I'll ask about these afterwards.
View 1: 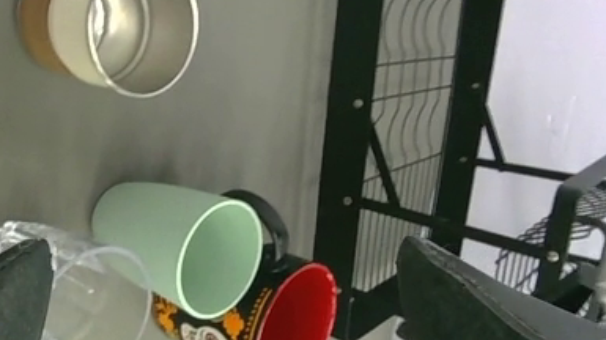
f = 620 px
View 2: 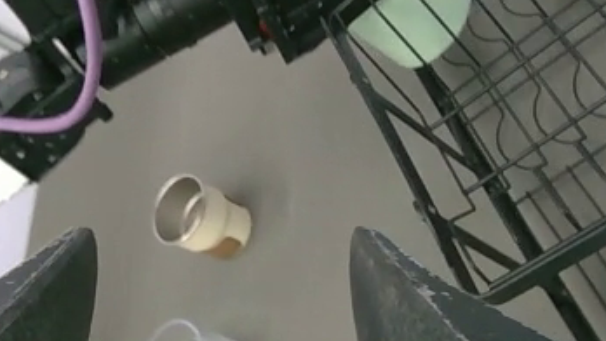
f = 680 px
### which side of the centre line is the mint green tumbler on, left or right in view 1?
left

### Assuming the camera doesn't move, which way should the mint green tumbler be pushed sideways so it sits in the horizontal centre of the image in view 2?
left

